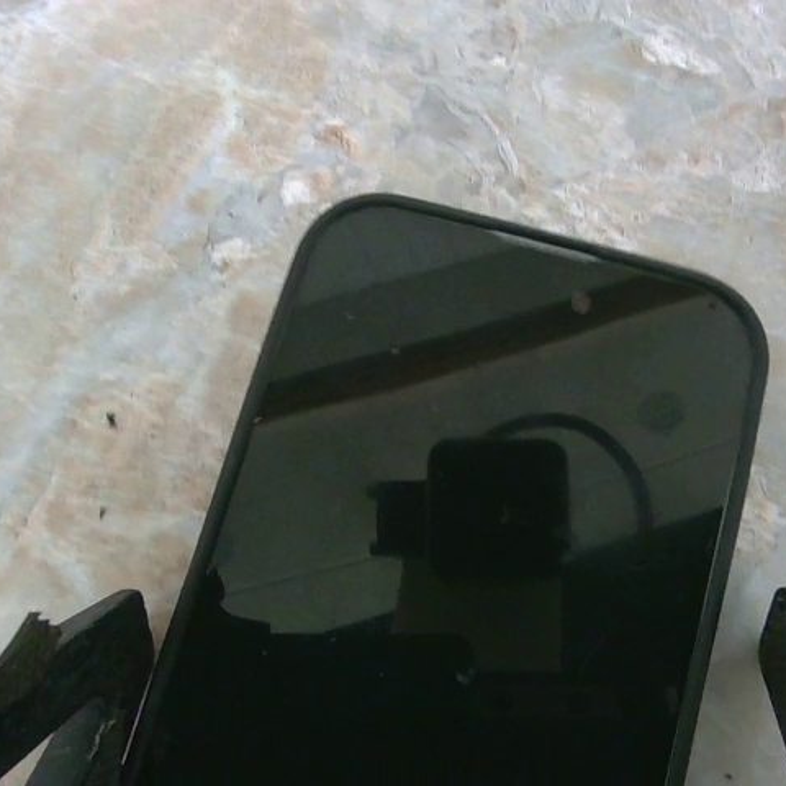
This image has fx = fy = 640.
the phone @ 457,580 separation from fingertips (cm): 0.7
